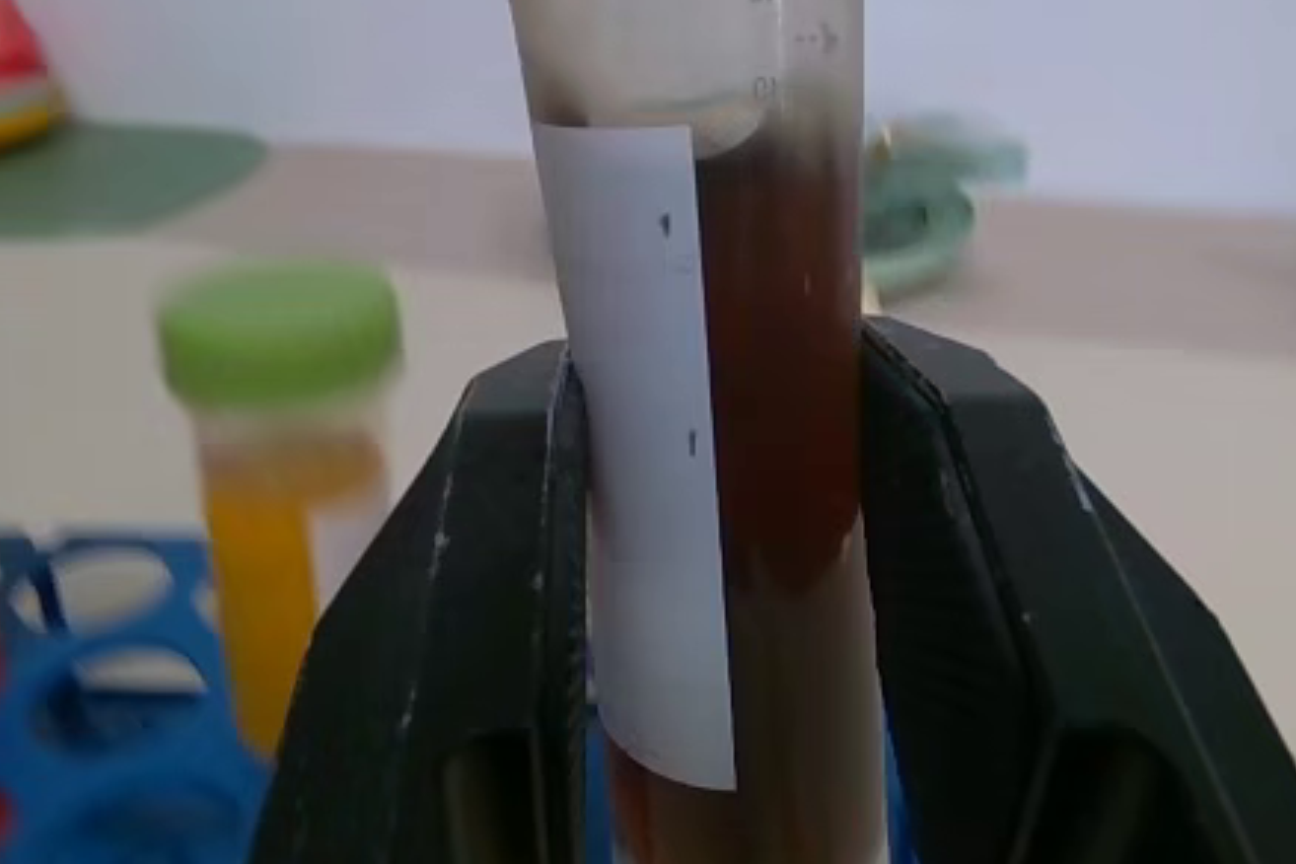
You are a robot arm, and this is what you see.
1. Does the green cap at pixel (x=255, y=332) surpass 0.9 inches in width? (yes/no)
Yes.
